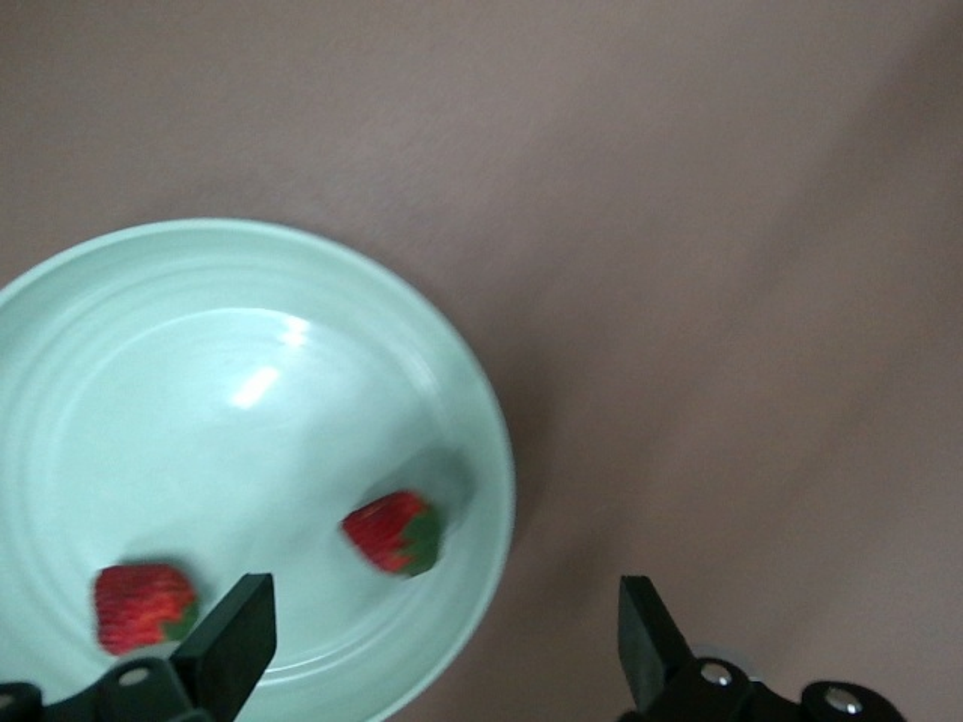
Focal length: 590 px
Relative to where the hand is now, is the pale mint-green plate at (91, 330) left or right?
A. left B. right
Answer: A
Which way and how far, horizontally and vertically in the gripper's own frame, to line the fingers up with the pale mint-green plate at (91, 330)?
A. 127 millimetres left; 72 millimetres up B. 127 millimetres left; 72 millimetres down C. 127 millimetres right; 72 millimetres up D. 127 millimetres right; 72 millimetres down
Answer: A
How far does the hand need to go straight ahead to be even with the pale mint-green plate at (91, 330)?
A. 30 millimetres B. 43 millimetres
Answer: B
